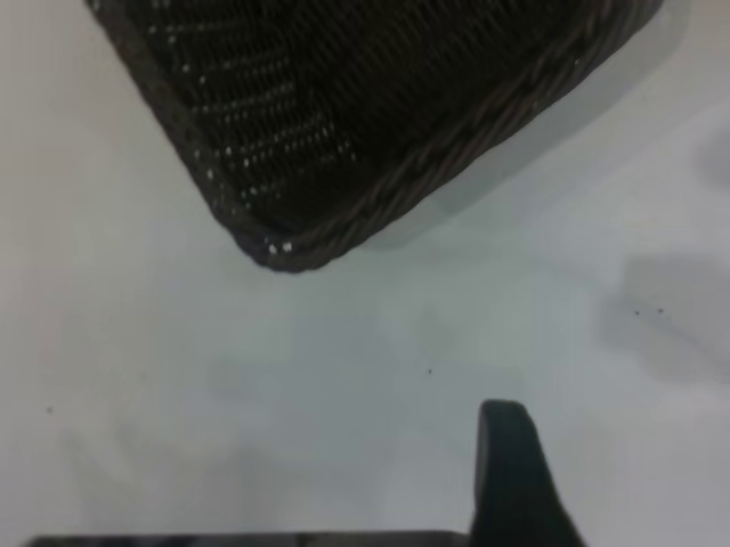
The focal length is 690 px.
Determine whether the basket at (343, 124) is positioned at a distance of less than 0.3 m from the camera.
No
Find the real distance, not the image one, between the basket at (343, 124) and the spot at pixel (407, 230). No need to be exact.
0.07 m
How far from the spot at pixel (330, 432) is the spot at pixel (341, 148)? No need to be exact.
0.16 m
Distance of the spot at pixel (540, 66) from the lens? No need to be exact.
0.24 m
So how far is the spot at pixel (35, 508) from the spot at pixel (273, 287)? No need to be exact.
0.26 m
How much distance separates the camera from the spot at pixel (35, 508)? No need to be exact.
0.50 m
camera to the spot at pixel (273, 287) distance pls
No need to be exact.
0.40 m
